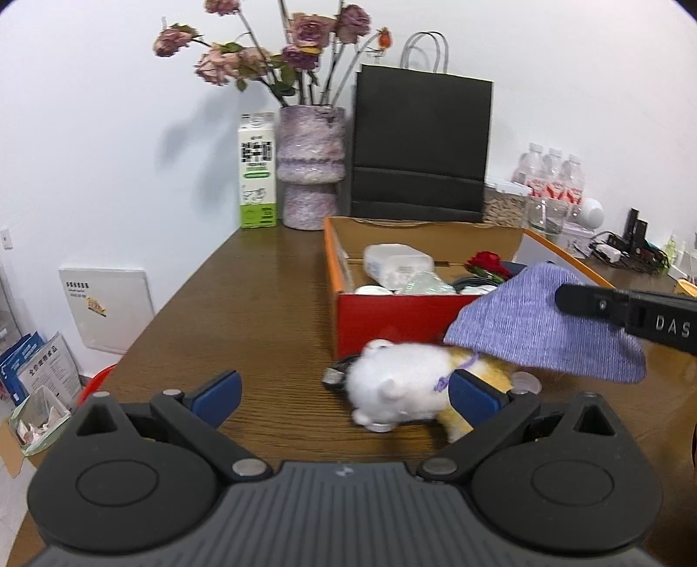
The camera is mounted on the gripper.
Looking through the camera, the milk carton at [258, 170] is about 59 centimeters away.
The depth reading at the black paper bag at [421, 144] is 55 centimeters.
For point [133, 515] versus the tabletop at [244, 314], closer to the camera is point [133, 515].
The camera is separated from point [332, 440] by 21 centimeters.
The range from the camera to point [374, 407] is 20 centimeters.
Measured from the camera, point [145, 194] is 71 centimeters away.
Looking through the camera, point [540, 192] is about 61 centimeters away.
